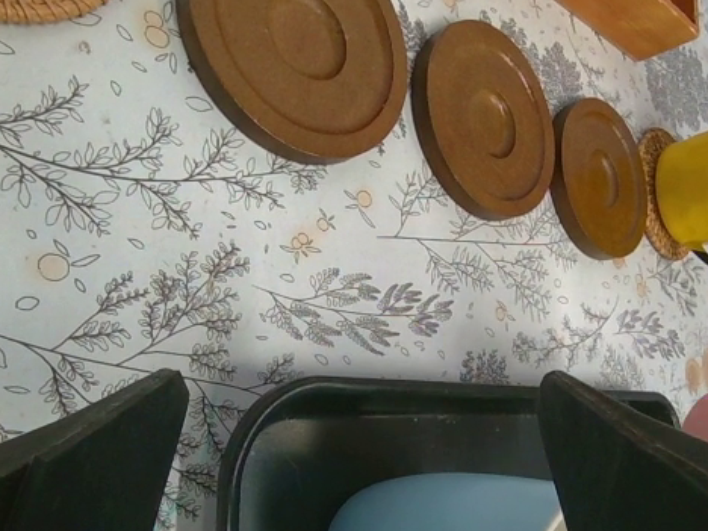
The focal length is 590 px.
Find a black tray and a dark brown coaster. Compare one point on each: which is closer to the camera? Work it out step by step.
Black tray: pixel (318, 439), depth: about 24.0 cm
Dark brown coaster: pixel (483, 124), depth: about 32.1 cm
Comparison: 24.0 < 32.1
Closer: black tray
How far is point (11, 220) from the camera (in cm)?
17.8
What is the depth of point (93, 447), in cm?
10.2
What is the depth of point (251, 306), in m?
0.228
